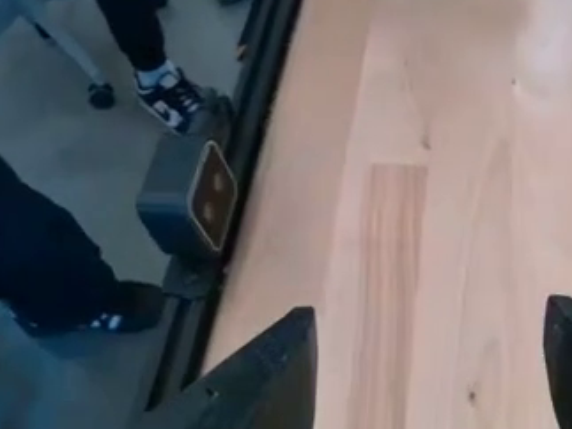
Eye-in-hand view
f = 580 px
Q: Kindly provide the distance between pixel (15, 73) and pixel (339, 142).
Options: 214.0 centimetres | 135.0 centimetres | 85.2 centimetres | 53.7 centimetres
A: 135.0 centimetres
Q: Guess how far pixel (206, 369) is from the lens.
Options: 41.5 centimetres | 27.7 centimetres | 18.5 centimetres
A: 27.7 centimetres
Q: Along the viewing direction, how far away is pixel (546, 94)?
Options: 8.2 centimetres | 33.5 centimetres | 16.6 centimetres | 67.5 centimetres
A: 33.5 centimetres
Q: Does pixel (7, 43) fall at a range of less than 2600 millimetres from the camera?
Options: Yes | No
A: Yes
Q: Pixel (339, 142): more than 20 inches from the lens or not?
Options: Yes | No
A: No
